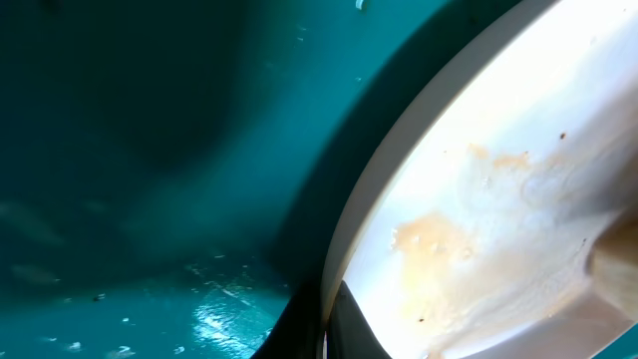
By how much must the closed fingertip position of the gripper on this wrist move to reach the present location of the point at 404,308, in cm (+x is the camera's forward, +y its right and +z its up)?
(1.6, 3.0, -1.1)

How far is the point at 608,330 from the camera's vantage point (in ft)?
0.545

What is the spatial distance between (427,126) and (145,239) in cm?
6.8

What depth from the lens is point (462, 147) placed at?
8.5 centimetres

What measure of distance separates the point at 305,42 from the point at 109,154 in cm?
4.3

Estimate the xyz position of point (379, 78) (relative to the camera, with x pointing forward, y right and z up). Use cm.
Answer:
(7.2, 1.3, 2.3)

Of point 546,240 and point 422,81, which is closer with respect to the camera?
point 422,81

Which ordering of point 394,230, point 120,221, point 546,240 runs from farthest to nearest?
point 546,240
point 394,230
point 120,221

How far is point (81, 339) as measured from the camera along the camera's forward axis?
79 mm

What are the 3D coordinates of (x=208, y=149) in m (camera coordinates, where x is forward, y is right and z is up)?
(0.067, -0.023, 0.006)

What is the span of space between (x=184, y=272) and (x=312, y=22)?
0.065m

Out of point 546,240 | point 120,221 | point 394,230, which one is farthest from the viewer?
point 546,240

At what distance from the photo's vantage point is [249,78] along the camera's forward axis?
63mm

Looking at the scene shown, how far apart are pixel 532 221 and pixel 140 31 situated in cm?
12.8

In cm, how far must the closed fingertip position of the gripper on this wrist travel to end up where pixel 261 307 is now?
1.7

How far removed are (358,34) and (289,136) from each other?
25 mm

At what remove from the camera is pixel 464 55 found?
74 mm

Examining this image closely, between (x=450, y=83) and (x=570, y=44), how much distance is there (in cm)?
3.6

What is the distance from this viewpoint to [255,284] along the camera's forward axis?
0.296 feet

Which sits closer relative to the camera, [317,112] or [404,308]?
[317,112]

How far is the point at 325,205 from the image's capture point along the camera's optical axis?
0.085 meters

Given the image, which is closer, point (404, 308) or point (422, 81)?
point (422, 81)

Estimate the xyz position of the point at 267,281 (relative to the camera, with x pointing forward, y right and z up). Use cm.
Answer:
(9.1, -1.5, -2.8)

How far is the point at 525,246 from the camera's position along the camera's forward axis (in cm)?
12.0

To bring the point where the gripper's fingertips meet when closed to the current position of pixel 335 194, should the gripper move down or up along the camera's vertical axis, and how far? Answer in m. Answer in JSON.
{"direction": "up", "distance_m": 0.030}

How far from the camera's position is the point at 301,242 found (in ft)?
0.290

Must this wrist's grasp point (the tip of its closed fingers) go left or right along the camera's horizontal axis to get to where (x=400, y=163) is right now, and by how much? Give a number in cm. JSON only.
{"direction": "right", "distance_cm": 2.0}
